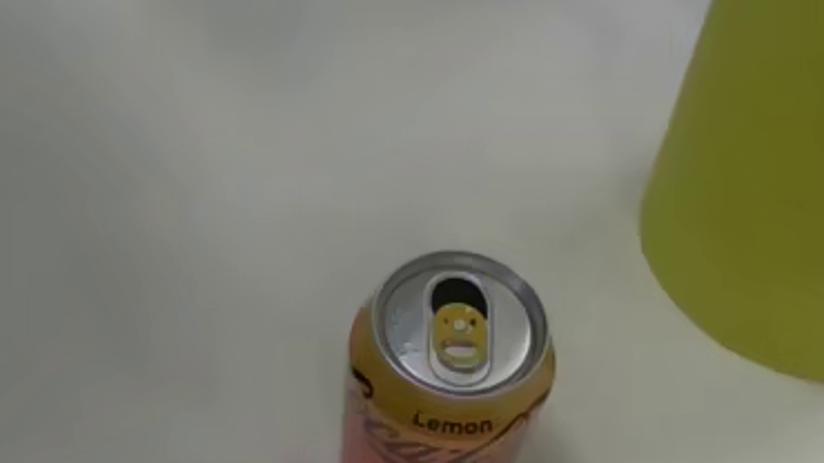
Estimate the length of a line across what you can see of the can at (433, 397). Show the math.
Real size ≈ 5.9 cm
Edges: (348, 391), (539, 406)
Size in pixels = √((539 − 348)² + (406 − 391)²) = 192 px
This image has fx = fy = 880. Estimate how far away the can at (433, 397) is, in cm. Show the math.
Distance from the camera = focal length × real size ÷ size in pixels = 880 × 5.9 ÷ 192 = 27.0 cm
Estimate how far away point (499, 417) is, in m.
0.262
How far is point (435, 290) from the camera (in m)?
0.276
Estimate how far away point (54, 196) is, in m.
0.452
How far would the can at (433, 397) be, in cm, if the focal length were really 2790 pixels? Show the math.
Distance from the camera = focal length × real size ÷ size in pixels = 2790 × 5.9 ÷ 192 = 85.7 cm
